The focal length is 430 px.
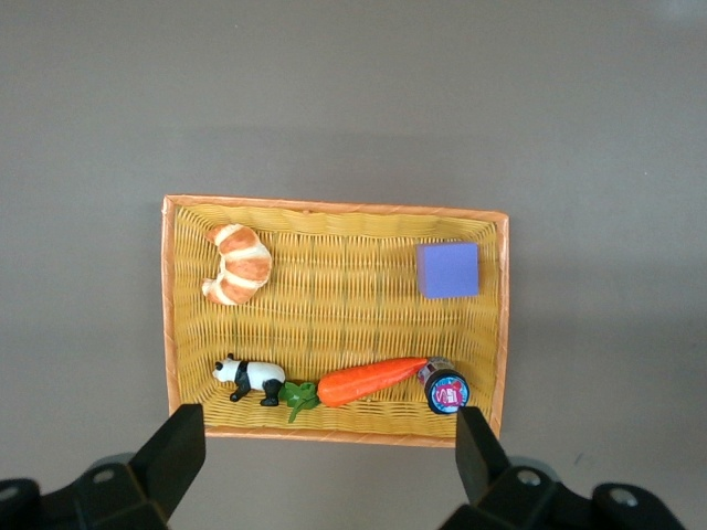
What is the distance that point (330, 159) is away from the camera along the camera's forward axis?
541mm

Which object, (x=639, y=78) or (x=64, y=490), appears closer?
(x=64, y=490)

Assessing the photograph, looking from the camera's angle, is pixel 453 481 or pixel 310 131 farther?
pixel 453 481

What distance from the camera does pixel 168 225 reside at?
0.487 metres

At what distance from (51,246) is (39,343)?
0.426 feet

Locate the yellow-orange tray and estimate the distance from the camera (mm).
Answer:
(181,299), 510 mm

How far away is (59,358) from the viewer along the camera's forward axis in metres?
0.559

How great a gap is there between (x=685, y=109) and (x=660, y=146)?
0.054 metres

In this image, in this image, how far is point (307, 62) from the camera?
1.737 feet

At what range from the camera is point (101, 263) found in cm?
54.9

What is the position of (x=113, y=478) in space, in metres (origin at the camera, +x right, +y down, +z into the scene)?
(-0.059, 0.051, 0.103)

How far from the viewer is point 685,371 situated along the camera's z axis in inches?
22.65

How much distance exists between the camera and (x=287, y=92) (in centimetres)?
53.3

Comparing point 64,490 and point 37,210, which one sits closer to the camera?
point 64,490

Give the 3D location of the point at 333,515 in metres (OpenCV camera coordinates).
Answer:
(-0.033, 0.339, 0.587)

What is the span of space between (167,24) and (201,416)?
54.3 cm

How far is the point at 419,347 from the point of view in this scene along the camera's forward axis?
1.828 feet

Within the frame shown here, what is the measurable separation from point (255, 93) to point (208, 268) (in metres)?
0.228
